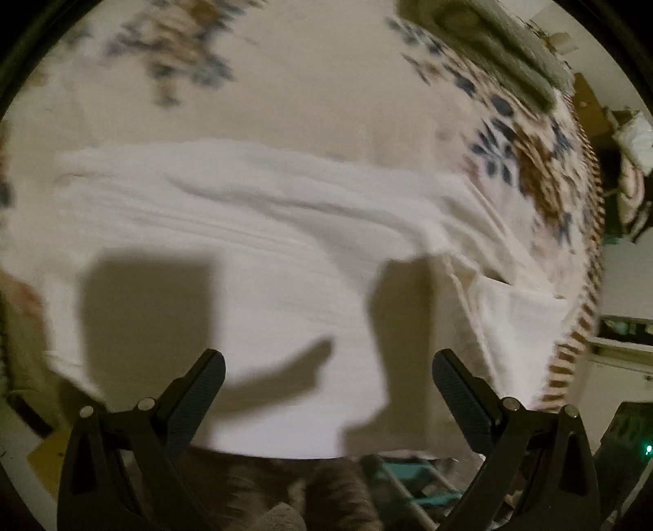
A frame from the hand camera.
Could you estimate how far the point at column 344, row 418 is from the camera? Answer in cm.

16.4 centimeters

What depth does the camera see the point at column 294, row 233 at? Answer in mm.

162 millimeters

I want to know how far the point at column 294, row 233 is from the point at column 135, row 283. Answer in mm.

115 millimeters

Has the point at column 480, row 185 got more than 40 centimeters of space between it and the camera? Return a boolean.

False

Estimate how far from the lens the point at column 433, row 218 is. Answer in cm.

17.8 centimeters

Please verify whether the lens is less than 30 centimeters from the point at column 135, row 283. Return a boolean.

True

